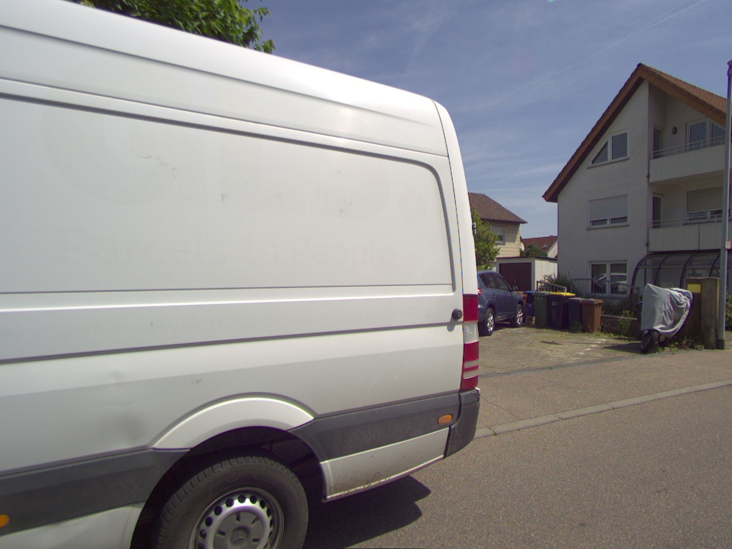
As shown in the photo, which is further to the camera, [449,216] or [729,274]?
[729,274]

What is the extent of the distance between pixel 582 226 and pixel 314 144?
2100 centimetres

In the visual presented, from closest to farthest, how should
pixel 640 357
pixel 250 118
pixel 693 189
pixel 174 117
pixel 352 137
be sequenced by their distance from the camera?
pixel 174 117 → pixel 250 118 → pixel 352 137 → pixel 640 357 → pixel 693 189

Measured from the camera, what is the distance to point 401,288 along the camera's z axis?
2539 mm

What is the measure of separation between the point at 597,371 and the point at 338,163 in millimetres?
6309

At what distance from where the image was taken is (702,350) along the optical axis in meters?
9.18

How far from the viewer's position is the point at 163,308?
6.33ft

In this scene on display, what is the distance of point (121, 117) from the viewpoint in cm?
194

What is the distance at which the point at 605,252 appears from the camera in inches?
768

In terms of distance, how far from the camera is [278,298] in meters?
2.17

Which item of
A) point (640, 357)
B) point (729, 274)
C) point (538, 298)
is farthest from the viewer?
point (729, 274)

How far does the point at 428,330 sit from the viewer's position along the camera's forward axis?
2.63 metres

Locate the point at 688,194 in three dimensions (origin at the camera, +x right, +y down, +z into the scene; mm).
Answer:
(13168, -3137, 17799)

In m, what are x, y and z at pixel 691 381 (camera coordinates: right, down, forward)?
(4.88, 1.54, 6.51)

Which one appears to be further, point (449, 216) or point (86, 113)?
point (449, 216)

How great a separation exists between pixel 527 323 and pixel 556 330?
5.31 ft

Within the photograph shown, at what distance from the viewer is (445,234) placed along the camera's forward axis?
2694mm

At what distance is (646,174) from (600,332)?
9752mm

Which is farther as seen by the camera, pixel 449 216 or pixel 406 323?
pixel 449 216

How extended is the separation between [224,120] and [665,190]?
21319mm

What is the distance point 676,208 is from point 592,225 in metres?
3.25

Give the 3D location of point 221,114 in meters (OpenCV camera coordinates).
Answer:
(-0.67, -0.72, 2.14)

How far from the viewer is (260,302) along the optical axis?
6.96ft
